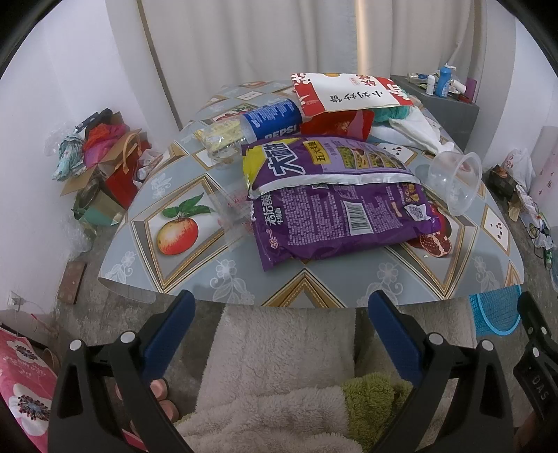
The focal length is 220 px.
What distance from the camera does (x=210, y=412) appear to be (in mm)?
147

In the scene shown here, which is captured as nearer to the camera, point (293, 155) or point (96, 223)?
point (293, 155)

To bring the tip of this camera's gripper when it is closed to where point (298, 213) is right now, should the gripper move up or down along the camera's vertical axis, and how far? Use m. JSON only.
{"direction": "up", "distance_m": 0.055}

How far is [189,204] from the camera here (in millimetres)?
262

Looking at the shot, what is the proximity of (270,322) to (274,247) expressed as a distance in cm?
7.2

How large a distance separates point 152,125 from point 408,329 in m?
1.336

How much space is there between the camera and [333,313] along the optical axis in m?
0.195

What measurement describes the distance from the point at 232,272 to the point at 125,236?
6.98 inches

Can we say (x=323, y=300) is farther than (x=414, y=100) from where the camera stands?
No

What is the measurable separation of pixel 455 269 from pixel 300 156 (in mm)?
217

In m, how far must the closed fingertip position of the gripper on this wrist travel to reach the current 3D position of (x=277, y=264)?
0.074

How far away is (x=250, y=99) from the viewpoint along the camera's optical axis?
0.465 meters

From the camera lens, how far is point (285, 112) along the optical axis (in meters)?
0.271

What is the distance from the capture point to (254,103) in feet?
1.458

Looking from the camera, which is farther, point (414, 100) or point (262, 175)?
point (414, 100)

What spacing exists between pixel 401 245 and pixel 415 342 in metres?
0.158

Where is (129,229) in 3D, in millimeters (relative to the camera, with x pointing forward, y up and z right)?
(250, 8, -212)

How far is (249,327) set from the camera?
19.4 centimetres

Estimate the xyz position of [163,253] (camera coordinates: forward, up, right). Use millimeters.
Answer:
(222, -21, -134)

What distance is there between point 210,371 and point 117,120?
1.286 meters

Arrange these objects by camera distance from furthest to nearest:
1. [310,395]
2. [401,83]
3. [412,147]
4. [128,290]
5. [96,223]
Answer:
1. [96,223]
2. [401,83]
3. [412,147]
4. [128,290]
5. [310,395]

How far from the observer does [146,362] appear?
55 millimetres

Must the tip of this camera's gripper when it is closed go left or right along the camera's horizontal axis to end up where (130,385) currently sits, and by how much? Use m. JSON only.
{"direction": "left", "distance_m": 0.044}

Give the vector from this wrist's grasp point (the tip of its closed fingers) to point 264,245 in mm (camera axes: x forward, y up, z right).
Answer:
(74, 25, -14)

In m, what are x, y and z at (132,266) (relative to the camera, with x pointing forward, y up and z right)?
(0.216, -0.038, -0.178)

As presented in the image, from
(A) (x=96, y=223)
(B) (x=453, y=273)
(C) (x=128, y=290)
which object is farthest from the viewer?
(A) (x=96, y=223)

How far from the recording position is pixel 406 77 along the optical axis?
2.569 feet
